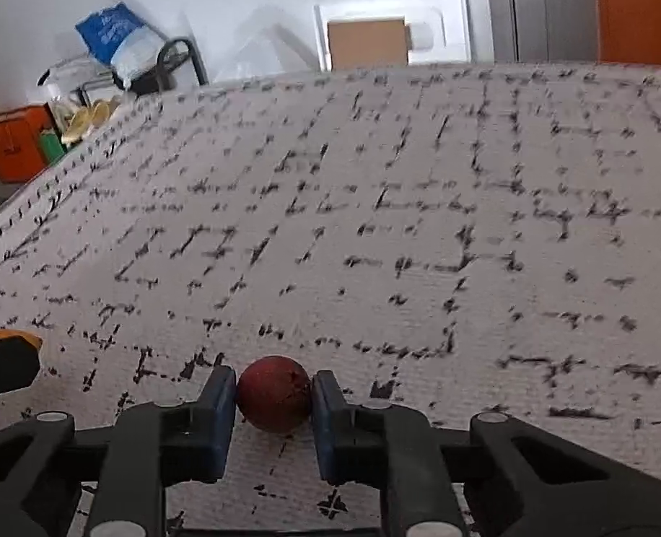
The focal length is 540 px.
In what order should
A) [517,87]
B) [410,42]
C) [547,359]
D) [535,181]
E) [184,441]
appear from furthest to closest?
[410,42] → [517,87] → [535,181] → [547,359] → [184,441]

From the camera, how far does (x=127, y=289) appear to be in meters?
0.24

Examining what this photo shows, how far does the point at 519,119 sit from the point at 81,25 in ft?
5.67

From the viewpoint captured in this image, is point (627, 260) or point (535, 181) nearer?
point (627, 260)

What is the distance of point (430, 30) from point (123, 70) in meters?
1.01

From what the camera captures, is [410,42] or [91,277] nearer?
[91,277]

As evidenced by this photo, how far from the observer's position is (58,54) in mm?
1910

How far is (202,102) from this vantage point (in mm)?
425

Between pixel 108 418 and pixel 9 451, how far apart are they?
0.12 m

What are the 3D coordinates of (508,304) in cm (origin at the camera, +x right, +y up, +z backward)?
(6.6, -1.3, -19.1)

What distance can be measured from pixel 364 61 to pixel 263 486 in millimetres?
1584

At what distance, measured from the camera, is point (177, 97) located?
1.480 feet

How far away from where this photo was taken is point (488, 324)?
186mm

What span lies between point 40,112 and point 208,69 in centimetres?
79.4

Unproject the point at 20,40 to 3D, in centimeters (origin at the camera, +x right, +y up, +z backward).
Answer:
(-131.6, 98.6, -188.8)

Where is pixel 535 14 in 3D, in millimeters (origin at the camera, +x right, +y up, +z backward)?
(614, 725, -1365)

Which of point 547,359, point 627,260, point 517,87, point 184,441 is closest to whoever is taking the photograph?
point 184,441

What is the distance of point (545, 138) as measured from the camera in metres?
0.28

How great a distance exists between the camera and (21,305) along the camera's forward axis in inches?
9.62

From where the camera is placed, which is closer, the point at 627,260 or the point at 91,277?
the point at 627,260

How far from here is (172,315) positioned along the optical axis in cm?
21.7

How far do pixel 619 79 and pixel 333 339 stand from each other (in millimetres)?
288

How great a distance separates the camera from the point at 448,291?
20.0cm
